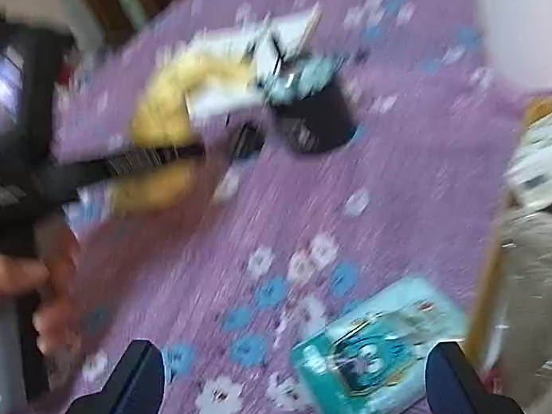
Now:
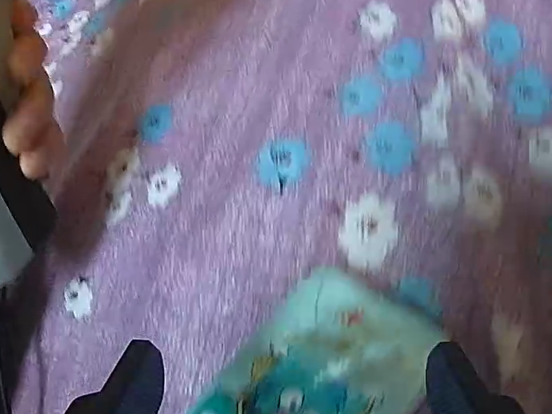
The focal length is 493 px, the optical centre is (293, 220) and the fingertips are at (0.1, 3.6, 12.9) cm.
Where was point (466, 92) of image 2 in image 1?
[300, 321]
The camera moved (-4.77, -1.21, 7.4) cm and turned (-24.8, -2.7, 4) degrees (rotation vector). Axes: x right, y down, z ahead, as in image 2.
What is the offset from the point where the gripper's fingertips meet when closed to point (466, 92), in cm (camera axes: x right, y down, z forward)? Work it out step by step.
Match in image 1: (300, 321)
Lens distortion: too large to triangulate
Estimated depth ≈ 17.8 cm
Right of the camera ≈ 6.7 cm
Down from the camera ≈ -4.9 cm
Offset = (right, down, depth) − fingertips = (6.7, -4.9, 17.8) − (0.1, 3.6, 12.9) = (6.6, -8.5, 4.9) cm
If I closed now, would that point be between the fingertips? no
